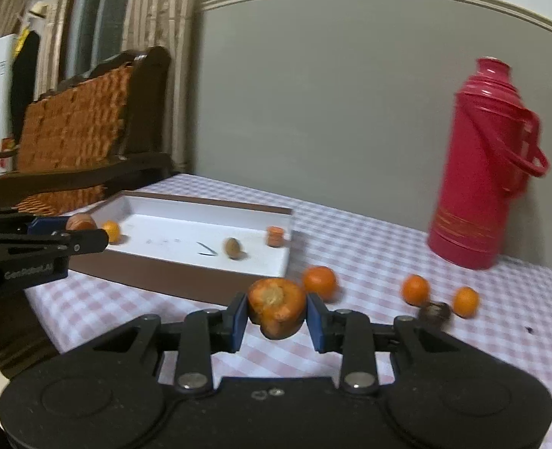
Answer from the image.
The distance from the camera to the spot at (420, 274) is 37.9 centimetres.
The depth of the spot at (197, 230) is 45.4 centimetres.
In camera coordinates, the spot at (418, 111) has a depth of 50.0 centimetres.
The Euclidean distance from the spot at (315, 135) to the spot at (420, 274) measures 39.9 centimetres.
As the crow flies, the spot at (80, 170) to the spot at (197, 230) is 36.5 centimetres.
The depth of the spot at (80, 170) is 53.7 centimetres.
In the real scene, the spot at (273, 10) and the spot at (418, 111) are separated by 44.1 centimetres, point to point.
Looking at the spot at (315, 135) and the spot at (403, 87), what sits nearer the lens is the spot at (403, 87).
